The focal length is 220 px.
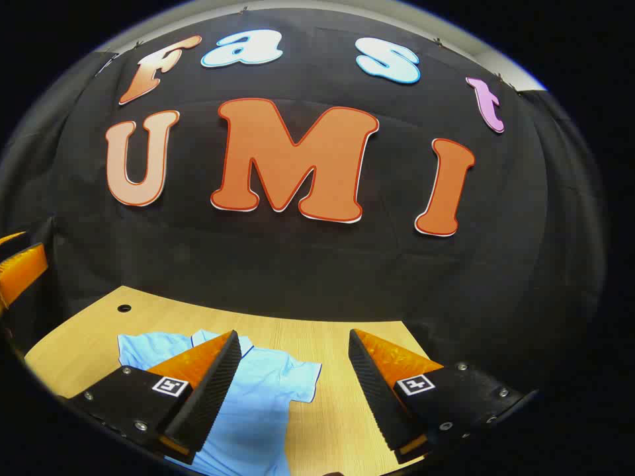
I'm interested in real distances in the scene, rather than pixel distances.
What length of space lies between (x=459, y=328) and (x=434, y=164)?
60.4 centimetres

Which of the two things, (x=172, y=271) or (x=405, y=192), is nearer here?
(x=405, y=192)

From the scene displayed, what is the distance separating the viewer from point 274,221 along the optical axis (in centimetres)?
47.8

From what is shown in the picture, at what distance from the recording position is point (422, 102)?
15.59 inches

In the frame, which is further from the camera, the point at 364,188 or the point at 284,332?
the point at 284,332

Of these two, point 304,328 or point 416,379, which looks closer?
point 416,379

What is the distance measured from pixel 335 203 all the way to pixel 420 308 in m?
0.502

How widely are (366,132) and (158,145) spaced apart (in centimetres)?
50.4

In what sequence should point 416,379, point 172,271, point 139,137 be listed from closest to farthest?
point 416,379 → point 139,137 → point 172,271

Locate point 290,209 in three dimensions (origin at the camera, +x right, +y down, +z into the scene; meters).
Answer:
(-0.059, -0.072, 0.468)

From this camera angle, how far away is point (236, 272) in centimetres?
53.6

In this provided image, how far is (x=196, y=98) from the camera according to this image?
34.6 centimetres

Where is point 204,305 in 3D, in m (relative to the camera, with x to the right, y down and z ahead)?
(-0.359, 0.249, 0.583)

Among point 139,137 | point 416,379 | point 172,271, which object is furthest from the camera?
point 172,271

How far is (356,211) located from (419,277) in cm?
30.6

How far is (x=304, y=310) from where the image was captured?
1.979 feet

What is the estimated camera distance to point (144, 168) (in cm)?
39.1

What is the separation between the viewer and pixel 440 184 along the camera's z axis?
1.513 feet

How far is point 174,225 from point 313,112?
0.464m

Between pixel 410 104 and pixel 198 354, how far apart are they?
0.633m

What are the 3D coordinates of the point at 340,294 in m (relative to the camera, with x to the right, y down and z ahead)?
(0.070, 0.182, 0.585)

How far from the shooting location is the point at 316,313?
611 mm

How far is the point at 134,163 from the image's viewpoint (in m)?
0.380
